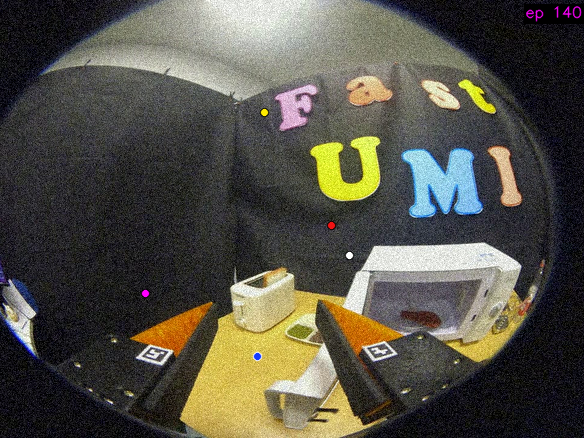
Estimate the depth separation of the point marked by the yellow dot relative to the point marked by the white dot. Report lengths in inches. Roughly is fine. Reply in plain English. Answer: Something like 8 in.
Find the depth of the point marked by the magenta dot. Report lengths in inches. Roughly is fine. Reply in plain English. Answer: Somewhere near 22 in.
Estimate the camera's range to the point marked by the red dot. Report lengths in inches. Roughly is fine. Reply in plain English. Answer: About 32 in.
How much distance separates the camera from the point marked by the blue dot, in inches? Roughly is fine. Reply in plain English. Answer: 14 in.
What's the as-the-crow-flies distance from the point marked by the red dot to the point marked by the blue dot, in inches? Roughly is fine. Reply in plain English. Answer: It comes to 24 in.
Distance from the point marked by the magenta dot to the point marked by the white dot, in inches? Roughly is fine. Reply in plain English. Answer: roughly 33 in
